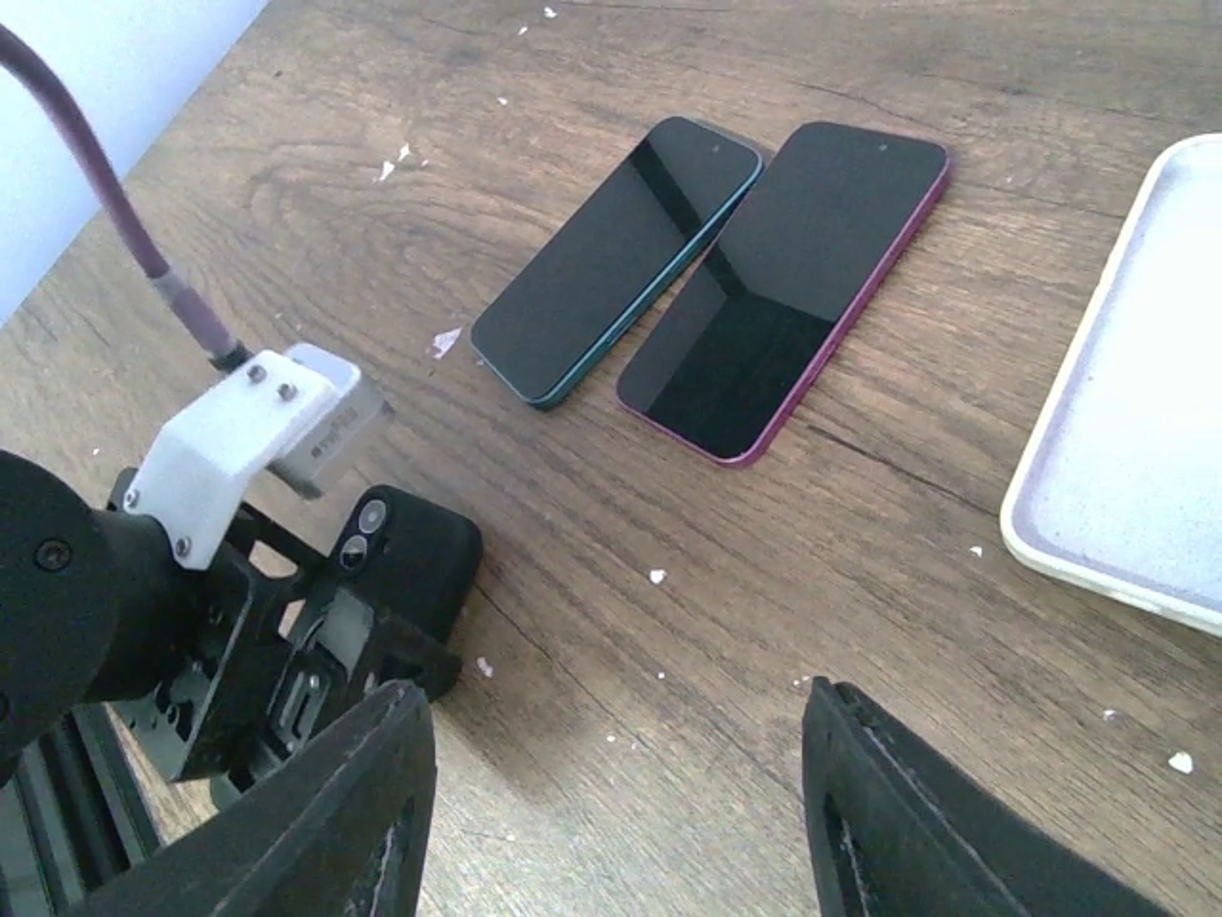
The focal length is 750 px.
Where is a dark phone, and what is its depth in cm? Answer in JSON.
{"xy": [669, 199], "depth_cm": 33.3}
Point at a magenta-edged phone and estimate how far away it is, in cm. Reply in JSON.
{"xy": [804, 253], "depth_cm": 28.7}
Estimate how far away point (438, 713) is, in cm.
28.9
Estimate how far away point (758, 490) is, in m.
0.266
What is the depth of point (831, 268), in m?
0.279
